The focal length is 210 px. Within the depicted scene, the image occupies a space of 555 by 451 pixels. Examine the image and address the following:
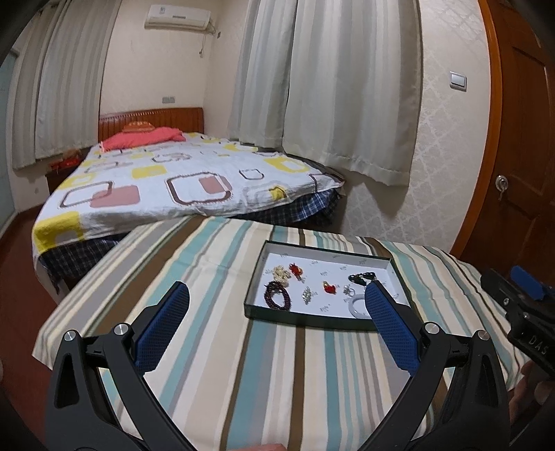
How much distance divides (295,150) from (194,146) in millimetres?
878

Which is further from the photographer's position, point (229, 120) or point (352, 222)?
point (229, 120)

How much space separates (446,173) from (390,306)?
1.017 meters

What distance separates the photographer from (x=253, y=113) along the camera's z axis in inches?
57.89

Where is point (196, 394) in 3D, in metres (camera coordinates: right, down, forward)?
(-0.108, 0.229, 0.203)

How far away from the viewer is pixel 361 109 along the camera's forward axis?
93.8 centimetres

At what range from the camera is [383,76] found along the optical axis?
73.8cm

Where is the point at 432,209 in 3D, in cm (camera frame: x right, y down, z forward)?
(75.1, -7.0, 83.6)

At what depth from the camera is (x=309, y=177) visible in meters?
1.083

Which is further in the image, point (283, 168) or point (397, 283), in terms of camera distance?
point (283, 168)

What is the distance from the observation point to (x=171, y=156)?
1.176 meters

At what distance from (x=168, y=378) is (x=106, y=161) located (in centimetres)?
153.1

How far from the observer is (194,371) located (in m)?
0.235

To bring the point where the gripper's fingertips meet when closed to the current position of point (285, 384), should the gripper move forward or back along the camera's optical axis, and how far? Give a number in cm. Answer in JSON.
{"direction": "forward", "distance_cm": 10.9}

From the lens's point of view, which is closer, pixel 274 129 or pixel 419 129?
pixel 419 129

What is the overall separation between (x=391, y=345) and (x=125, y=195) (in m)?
0.817

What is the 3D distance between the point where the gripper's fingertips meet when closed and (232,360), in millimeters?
225

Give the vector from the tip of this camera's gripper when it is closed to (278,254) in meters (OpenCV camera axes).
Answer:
(0.002, 0.041, 0.391)

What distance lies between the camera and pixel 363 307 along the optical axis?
0.386m

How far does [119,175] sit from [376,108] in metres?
1.266

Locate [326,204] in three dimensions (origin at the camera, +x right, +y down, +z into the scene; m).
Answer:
(0.245, -0.098, 1.055)

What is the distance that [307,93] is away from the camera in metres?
1.105

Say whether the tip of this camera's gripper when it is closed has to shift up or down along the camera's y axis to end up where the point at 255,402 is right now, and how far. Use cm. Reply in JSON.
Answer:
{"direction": "down", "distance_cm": 20.2}

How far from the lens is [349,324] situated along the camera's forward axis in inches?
12.76

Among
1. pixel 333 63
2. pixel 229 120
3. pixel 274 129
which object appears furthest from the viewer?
pixel 229 120

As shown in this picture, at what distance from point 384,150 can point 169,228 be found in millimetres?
944

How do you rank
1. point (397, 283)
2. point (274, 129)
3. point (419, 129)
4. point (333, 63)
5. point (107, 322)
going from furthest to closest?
point (274, 129) → point (333, 63) → point (419, 129) → point (397, 283) → point (107, 322)
